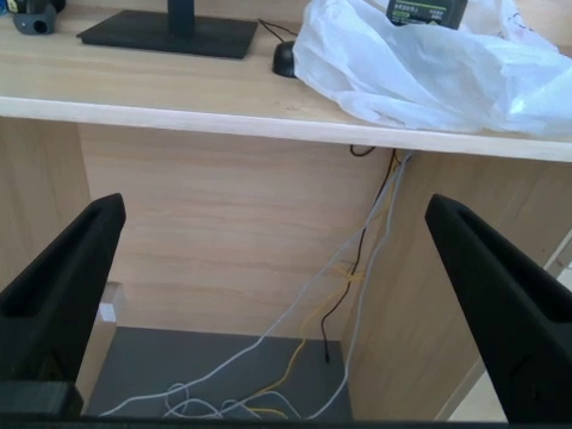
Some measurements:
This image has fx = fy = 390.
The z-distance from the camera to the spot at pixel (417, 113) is 0.34 m.
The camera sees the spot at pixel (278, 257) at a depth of 1.04 m.
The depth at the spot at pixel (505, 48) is 0.28 m.
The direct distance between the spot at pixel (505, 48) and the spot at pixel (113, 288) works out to 1.06 m.
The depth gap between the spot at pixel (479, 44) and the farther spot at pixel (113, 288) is 0.77 m.
